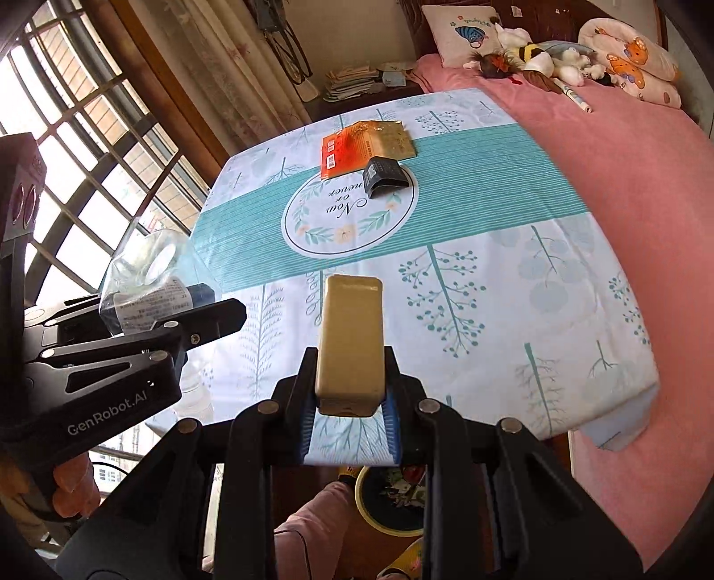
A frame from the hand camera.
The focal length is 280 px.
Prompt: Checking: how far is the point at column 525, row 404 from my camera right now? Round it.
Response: 18 centimeters

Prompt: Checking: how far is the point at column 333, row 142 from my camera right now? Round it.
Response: 44 centimeters

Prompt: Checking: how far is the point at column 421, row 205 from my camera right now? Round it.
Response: 32 centimeters

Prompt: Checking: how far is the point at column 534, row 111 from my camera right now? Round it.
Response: 57 centimeters

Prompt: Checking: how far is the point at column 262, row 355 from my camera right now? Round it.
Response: 28 centimeters

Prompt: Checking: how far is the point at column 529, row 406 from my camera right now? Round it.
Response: 17 centimeters

